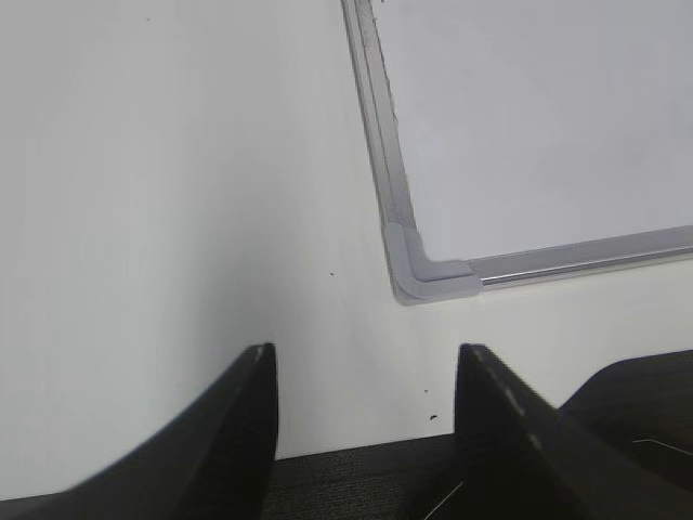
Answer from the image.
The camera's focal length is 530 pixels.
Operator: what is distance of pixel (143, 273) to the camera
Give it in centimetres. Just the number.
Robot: 32.7
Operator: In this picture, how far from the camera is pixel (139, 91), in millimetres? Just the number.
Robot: 365
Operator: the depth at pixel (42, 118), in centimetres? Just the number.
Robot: 36.3
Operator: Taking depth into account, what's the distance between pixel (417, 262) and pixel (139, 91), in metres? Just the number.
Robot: 0.222
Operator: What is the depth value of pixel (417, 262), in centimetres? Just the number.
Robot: 31.2
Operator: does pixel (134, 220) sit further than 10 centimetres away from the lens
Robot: Yes
